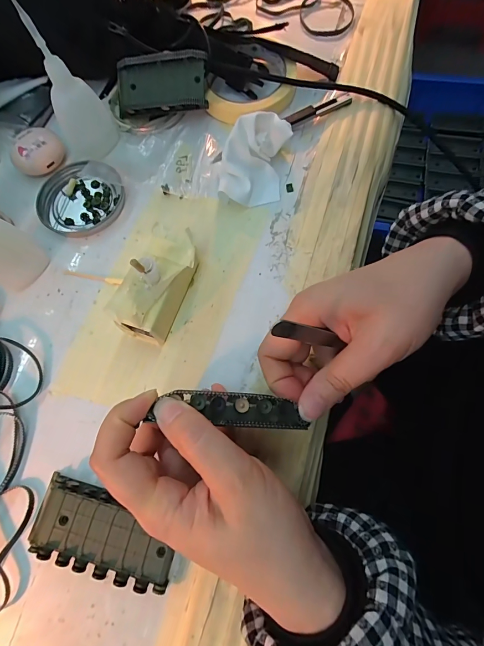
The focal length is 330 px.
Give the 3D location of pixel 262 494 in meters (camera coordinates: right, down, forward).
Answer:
(0.009, 0.078, 0.152)

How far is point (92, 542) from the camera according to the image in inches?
8.15

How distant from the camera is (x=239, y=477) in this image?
0.502 ft

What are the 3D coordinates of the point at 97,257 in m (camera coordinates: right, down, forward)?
(-0.127, -0.057, 0.291)

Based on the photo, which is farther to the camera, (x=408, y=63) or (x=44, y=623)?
(x=408, y=63)

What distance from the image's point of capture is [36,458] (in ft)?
0.782

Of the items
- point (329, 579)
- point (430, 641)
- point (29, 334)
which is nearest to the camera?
point (329, 579)

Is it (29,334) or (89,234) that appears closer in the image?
(29,334)

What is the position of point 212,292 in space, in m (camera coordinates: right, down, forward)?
(-0.024, -0.024, 0.270)

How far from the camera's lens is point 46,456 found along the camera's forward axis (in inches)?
9.40

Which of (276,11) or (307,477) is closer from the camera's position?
(307,477)

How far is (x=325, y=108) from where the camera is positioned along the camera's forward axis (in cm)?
30.9

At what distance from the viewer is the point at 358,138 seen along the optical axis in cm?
30.2

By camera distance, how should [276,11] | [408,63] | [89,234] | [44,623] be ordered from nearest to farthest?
[44,623] → [89,234] → [408,63] → [276,11]

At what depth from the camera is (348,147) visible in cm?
29.8

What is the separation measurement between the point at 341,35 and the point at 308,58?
0.209 ft

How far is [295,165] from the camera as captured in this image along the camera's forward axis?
1.004ft

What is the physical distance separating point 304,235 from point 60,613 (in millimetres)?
312

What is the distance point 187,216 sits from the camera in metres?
0.293

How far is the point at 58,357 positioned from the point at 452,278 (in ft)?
0.903

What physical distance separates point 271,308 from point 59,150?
0.256 metres

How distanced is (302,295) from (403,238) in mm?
104

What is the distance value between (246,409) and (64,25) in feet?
1.262
